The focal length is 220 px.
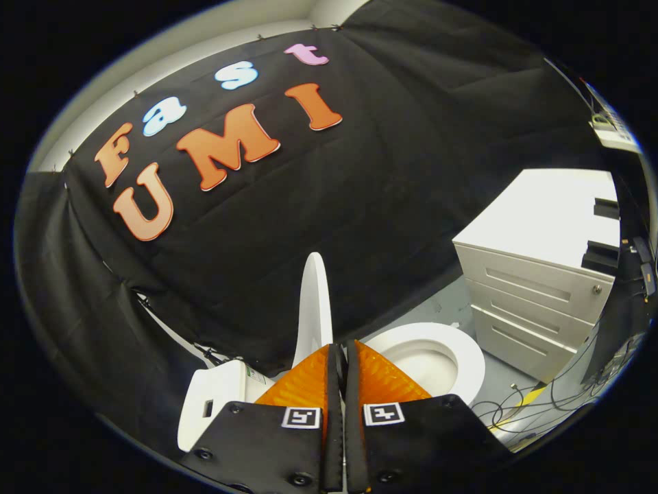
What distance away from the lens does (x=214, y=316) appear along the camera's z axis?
110.8 cm

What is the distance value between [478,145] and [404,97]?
0.583m

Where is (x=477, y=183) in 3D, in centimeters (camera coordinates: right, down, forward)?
(95.4, -48.1, 113.5)

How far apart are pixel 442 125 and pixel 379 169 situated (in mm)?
530

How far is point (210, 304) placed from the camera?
42.07 inches

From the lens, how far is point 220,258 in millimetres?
1002

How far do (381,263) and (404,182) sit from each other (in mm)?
557

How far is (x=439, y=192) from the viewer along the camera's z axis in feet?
3.928

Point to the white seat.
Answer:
(466, 357)

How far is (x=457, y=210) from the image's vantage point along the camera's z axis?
1239 mm

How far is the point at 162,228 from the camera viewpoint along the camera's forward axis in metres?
0.859

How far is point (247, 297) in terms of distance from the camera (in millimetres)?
1128

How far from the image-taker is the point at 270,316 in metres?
1.204

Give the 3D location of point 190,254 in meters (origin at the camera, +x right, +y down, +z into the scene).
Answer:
(-0.693, 0.037, 0.941)

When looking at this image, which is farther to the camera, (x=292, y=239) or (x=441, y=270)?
(x=441, y=270)

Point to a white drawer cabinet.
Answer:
(538, 274)

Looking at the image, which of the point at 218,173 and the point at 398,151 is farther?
the point at 398,151

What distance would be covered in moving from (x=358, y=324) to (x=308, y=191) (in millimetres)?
1040

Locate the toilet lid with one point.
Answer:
(314, 309)
